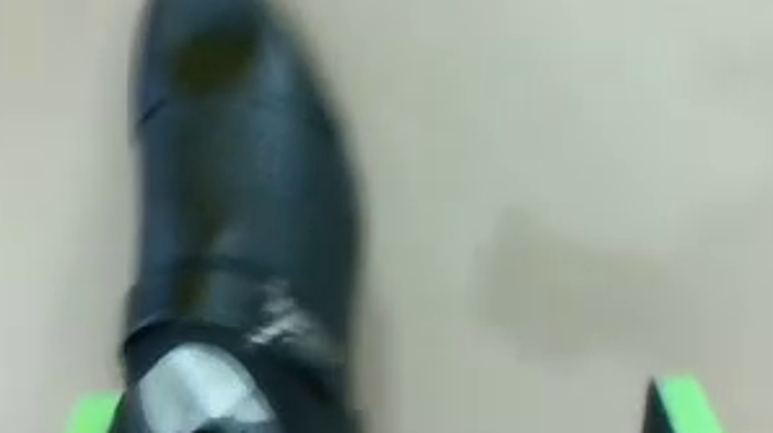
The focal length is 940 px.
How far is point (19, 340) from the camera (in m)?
0.43
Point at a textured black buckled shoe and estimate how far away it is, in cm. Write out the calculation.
Pixel: (239, 302)
Opposite edges: (131, 299), (354, 292)
Size in the image = √((354 - 131)² + (299 - 292)²) = 223 px
Real size ≈ 8.4 cm
Distance = focal length · real size / size in the image = 940 · 8.4 / 223 = 35.4 cm
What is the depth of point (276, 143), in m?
0.36
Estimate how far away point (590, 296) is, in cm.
36.9
